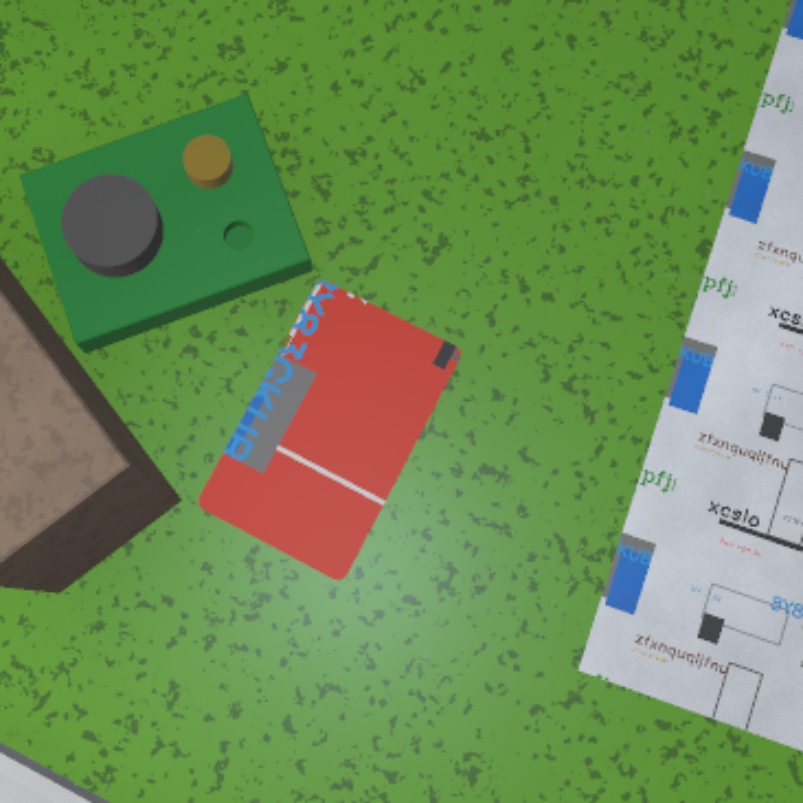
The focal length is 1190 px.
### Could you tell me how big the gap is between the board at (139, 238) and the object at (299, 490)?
approximately 0.4cm

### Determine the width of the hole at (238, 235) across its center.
approximately 1.0cm

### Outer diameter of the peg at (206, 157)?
approximately 1.6cm

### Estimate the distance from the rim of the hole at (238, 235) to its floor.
approximately 0.5cm

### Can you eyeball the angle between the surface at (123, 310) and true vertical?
approximately 89°

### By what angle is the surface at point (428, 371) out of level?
approximately 0°

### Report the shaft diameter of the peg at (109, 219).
approximately 3.1cm

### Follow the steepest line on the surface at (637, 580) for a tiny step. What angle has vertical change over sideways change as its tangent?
approximately 0°

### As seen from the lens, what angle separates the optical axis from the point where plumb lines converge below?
approximately 11°

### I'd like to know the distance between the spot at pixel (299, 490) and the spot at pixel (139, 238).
approximately 9.5cm

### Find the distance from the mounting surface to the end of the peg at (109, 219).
approximately 1.2cm

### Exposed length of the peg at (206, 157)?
approximately 0.8cm

